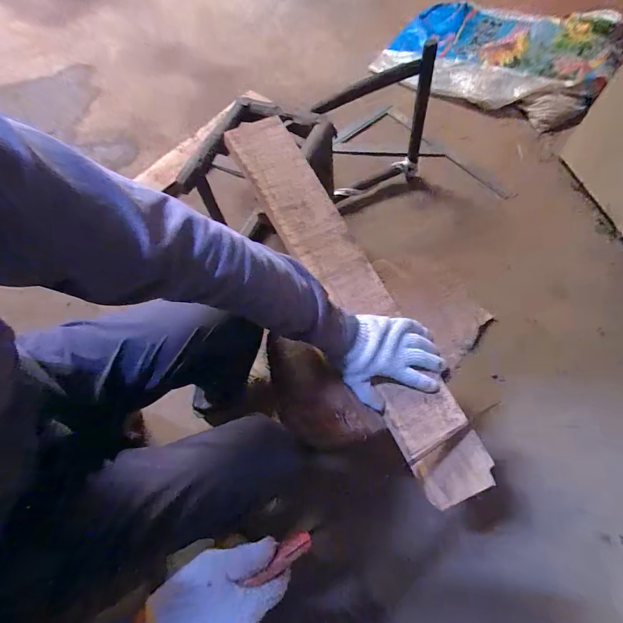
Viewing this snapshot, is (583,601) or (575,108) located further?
(575,108)

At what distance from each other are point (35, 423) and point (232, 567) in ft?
0.953

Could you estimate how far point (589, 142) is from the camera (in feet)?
3.646

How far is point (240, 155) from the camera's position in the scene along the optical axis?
63.0 centimetres

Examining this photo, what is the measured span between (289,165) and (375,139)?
0.757 meters

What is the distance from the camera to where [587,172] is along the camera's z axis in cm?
116.6

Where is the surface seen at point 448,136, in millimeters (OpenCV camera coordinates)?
(531, -676, 1274)

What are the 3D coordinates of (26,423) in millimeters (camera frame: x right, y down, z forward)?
(-339, 134, 393)

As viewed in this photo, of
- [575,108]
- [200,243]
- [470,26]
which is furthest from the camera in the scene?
[470,26]

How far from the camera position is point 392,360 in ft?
1.618

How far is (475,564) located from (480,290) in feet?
2.585

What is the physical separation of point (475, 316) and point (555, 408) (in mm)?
313

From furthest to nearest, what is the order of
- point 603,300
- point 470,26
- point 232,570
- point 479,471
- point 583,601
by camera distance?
point 470,26
point 603,300
point 583,601
point 479,471
point 232,570

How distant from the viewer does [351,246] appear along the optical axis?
58.5 cm

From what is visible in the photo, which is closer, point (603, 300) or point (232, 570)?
point (232, 570)

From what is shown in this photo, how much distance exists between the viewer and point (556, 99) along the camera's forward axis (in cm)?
115.2

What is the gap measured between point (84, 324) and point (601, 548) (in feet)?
3.644

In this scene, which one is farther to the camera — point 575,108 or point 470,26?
point 470,26

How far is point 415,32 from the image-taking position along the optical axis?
1350 millimetres

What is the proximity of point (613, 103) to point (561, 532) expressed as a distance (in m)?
1.232

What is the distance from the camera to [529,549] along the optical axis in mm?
759

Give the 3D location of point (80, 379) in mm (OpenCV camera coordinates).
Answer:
(-293, 86, 417)

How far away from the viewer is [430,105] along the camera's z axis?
48.92 inches
